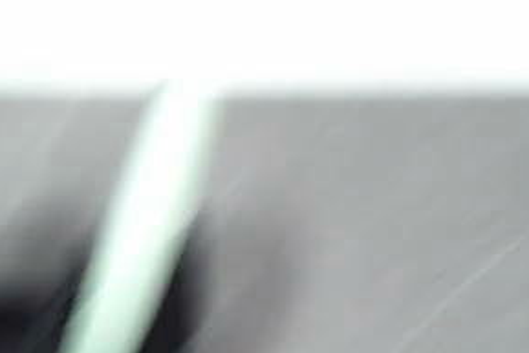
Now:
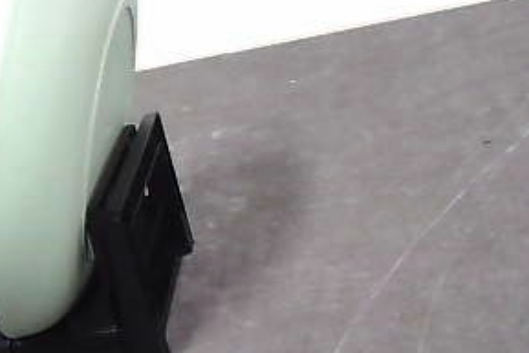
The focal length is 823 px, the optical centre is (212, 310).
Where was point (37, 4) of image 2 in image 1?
[142, 204]
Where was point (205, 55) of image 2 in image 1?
[219, 76]
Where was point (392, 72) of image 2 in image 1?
[388, 151]
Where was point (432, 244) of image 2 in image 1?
out of view
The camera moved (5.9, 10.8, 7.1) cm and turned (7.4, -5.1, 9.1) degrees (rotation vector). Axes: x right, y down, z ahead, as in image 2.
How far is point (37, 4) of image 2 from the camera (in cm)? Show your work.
In image 1: (142, 204)
Lens distortion: small
Without the rotation = (142, 204) rotated by (-7.4, 5.1, -9.1) degrees = (208, 317)
Parallax in y = 317 − 4 = 313 px
Pixels from centre = 317 − 310 = 7 px
Depth = (focal length × move down − pixels from centre × move ahead) ÷ parallax = (823 × 10.8 − 7 × 7.1) ÷ 313 = (8888.4 − 49.7) ÷ 313 = 8838.7 ÷ 313 = 28.2 cm
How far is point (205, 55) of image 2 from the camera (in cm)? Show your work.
In image 1: (219, 76)
Lens distortion: small
Without the rotation = (219, 76) rotated by (-7.4, 5.1, -9.1) degrees = (263, 183)
Parallax in y = 183 − 55 = 128 px
Pixels from centre = 183 − 310 = -127 px
Depth = (focal length × move down − pixels from centre × move ahead) ÷ parallax = (823 × 10.8 − (-127) × 7.1) ÷ 128 = (8888.4 − (-901.7)) ÷ 128 = 9790.1 ÷ 128 = 76.5 cm
